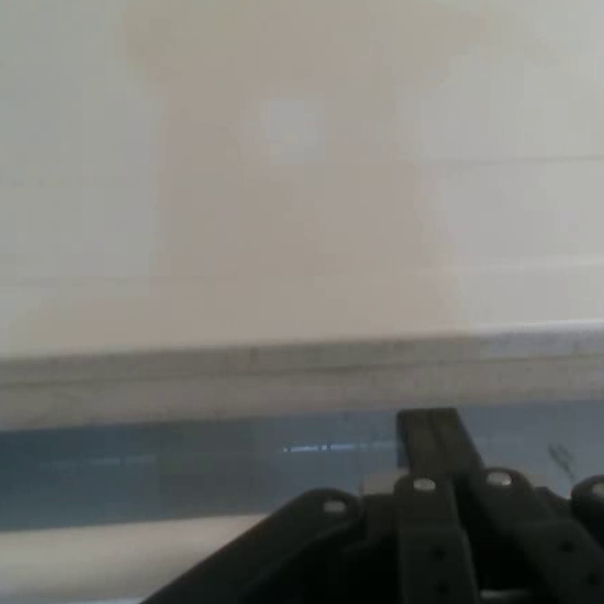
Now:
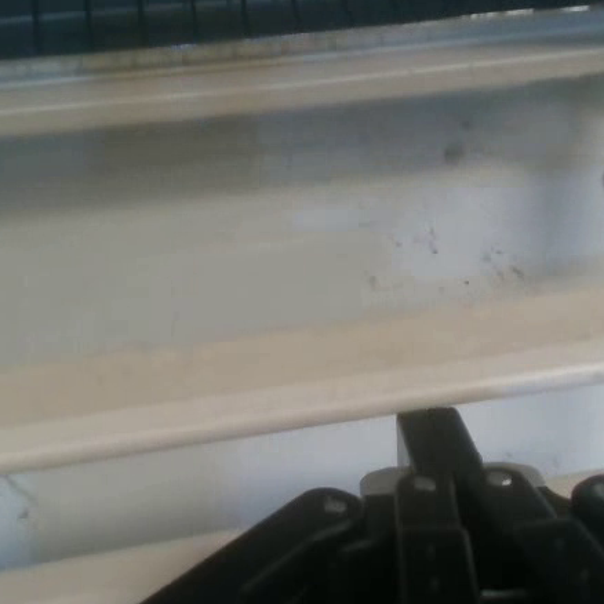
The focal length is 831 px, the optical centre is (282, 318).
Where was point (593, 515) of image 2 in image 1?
on the gripper
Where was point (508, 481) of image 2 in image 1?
on the gripper
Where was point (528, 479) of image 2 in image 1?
on the gripper
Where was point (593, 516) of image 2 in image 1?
on the gripper
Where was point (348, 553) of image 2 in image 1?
moved
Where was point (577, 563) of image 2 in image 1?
on the gripper
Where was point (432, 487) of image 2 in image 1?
on the gripper
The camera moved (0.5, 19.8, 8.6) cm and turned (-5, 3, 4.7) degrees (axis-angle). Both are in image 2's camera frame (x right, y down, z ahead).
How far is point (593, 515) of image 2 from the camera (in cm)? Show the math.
Match in image 1: it moves with the camera, so can't triangulate
Depth ≈ 13.2 cm
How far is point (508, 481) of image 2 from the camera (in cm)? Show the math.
Match in image 1: it moves with the camera, so can't triangulate
Depth ≈ 13.8 cm
